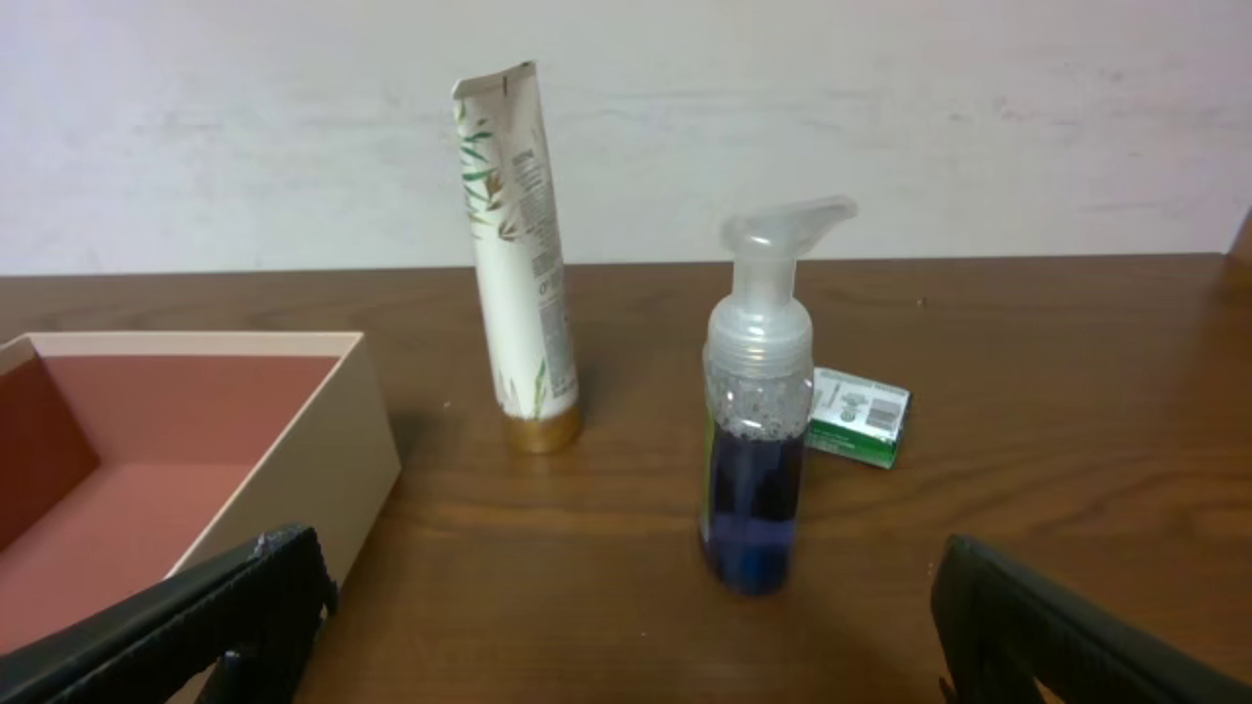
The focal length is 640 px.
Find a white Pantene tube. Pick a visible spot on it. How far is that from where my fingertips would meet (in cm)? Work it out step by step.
Where the fingertips would meet: pixel (618, 582), depth ~ 9.5 cm
White Pantene tube: pixel (505, 173), depth ~ 29.5 cm
Forward = object depth - fingertip depth = 29.5 - 9.5 = 20.0 cm
Right of the fingertips ~ -5.3 cm
Down from the fingertips ~ -11.7 cm
Distance = sqrt(forward**2 + right**2 + down**2) = sqrt(20.0**2 + (-5.3)**2 + (-11.7)**2) = 23.8 cm
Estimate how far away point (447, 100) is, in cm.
54.3
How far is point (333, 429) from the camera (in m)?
0.290
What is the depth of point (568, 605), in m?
0.287
